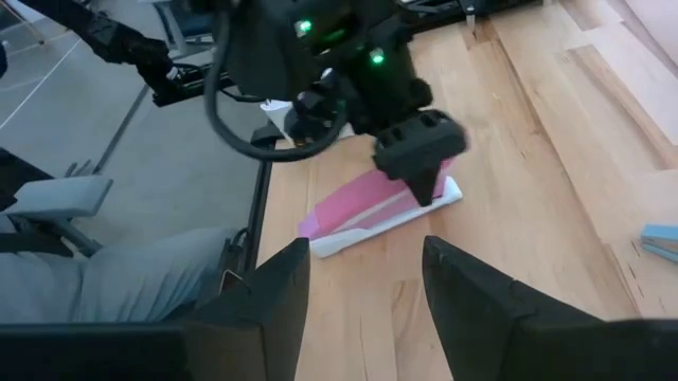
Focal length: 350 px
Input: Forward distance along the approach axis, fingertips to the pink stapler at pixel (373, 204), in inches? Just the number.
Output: 7.9
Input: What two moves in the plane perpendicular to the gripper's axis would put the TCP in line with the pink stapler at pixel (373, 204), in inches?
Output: 1.0 right; 2.7 down
